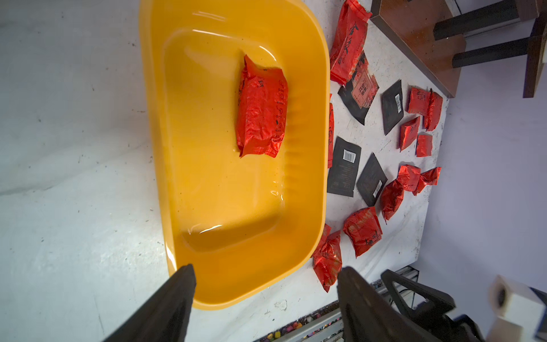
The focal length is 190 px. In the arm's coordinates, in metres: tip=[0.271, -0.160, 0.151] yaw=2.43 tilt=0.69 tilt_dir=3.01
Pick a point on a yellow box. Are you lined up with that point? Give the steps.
Yellow box: pixel (244, 208)
Where the gripper would land, going straight down: (198, 207)
Error right in the picture ≈ 0.052 m
Error up in the picture ≈ -0.010 m
Picture right, in the arm's axes = (cos(yaw), sin(yaw)) = (cos(2.43), sin(2.43)) = (-0.757, 0.653)
Picture up, in the arm's axes = (-sin(yaw), cos(yaw)) = (-0.653, -0.757)
Move = error right × picture right + error up × picture up = 0.052 × (-0.757, 0.653) + (-0.010) × (-0.653, -0.757) = (-0.033, 0.042) m
Target = tip + move = (0.271, -0.160) + (-0.033, 0.042) = (0.238, -0.118) m
Length of the move = √((-0.033)² + 0.042²) = 0.053 m
Lined up (within 0.02 m)? 0.053 ≥ 0.02, so no
